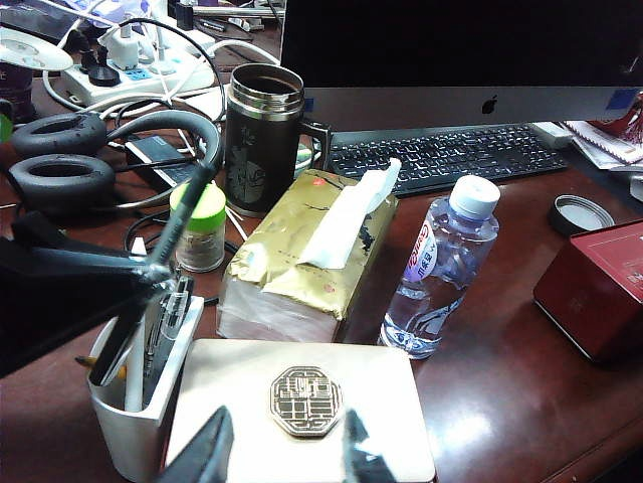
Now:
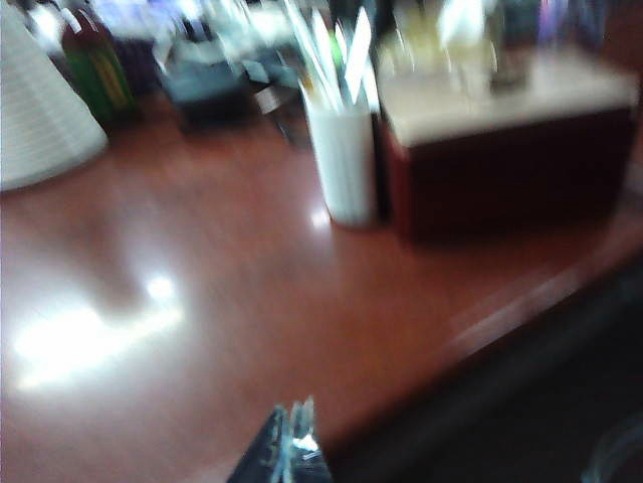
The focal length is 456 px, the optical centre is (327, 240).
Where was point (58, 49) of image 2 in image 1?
out of view
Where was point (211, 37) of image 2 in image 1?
[115, 80]
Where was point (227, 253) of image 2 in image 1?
out of view
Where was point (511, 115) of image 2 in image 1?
out of view
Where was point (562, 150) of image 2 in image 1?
out of view
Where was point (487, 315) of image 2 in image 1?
out of view
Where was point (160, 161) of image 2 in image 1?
out of view
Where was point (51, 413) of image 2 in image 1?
out of view
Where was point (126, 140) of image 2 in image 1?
out of view
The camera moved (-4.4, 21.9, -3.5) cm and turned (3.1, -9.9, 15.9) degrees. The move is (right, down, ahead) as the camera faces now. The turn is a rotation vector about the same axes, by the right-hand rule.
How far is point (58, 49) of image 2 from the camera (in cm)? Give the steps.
In image 1: out of view, so can't triangulate
Estimated depth ≈ 55.2 cm
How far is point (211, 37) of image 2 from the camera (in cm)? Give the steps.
In image 1: (115, 80)
Lens distortion: small
Without the rotation = (115, 80) rotated by (-3.1, 9.9, -15.9) degrees = (177, 165)
Parallax in y = 165 - 37 = 128 px
Pixels from centre = 165 - 240 = -75 px
Depth = (focal length · move down - pixels from centre · move ahead) / parallax = (456 · 21.9 - (-75) · (-3.5)) / 128 = (9986.4 - 262.5) / 128 = 9723.9 / 128 = 76.0 cm
